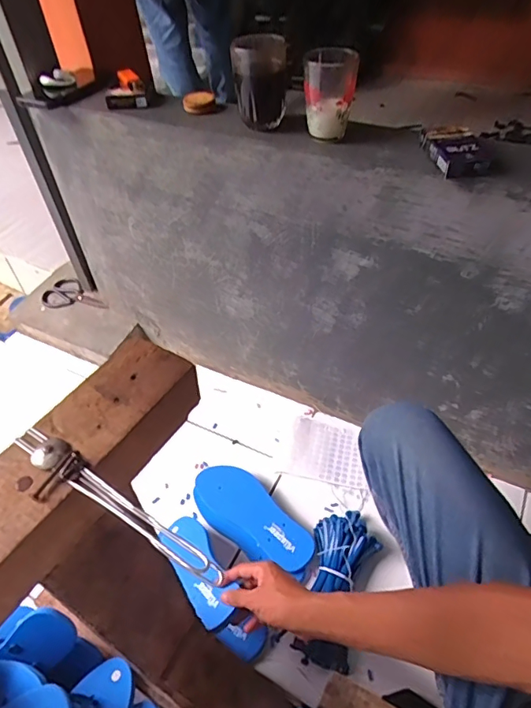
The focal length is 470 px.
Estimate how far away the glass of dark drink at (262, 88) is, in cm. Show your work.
Edge pixels: (259, 33), (259, 131)
Real size across the line of sight ≈ 13.4 cm
Size in pixels = 131 - 33 = 98 px
Distance = focal length * real size / size in pixels = 470 * 13.4 / 98 = 64.3 cm
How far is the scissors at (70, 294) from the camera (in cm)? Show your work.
Edge pixels: (42, 304), (106, 305)
Real size across the line of sight ≈ 15.9 cm
Size in pixels = sqrt((106 - 42)^2 + (305 - 304)^2) = 64 px
Distance = focal length * real size / size in pixels = 470 * 15.9 / 64 = 116.8 cm
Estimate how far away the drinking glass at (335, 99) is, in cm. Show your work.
Edge pixels: (332, 47), (332, 141)
Real size across the line of sight ≈ 12.0 cm
Size in pixels = 141 - 47 = 94 px
Distance = focal length * real size / size in pixels = 470 * 12.0 / 94 = 60.0 cm
